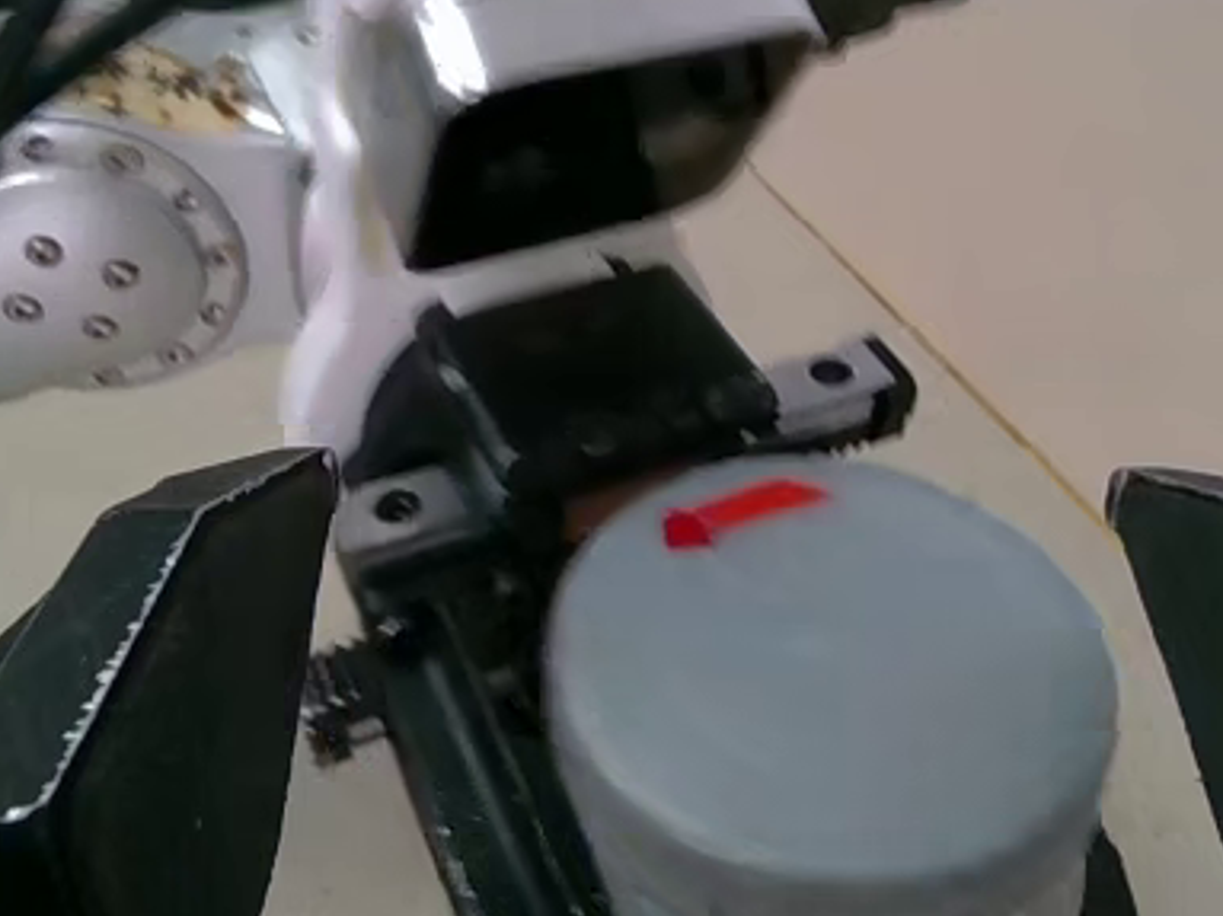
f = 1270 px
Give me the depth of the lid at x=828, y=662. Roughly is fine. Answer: ~10 cm
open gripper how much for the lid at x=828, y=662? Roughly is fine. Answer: ~4 cm
